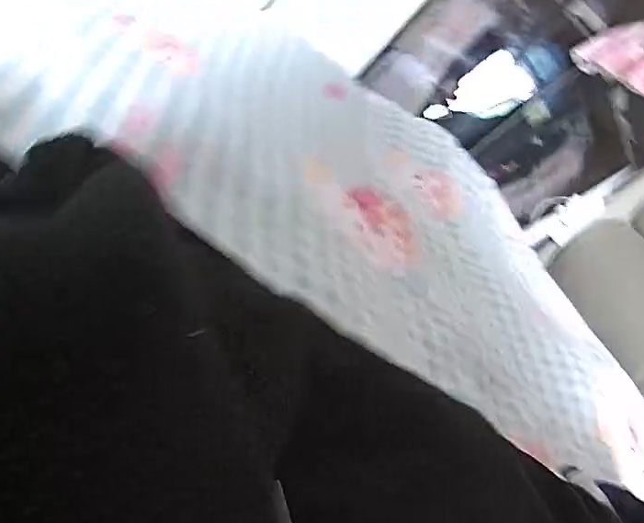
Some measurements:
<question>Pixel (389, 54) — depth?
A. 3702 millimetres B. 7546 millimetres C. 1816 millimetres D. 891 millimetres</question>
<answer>C.</answer>
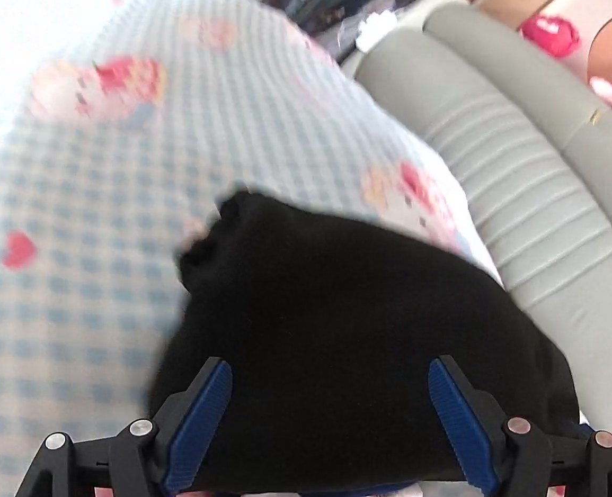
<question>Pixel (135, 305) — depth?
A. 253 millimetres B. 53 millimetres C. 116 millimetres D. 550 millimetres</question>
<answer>A.</answer>
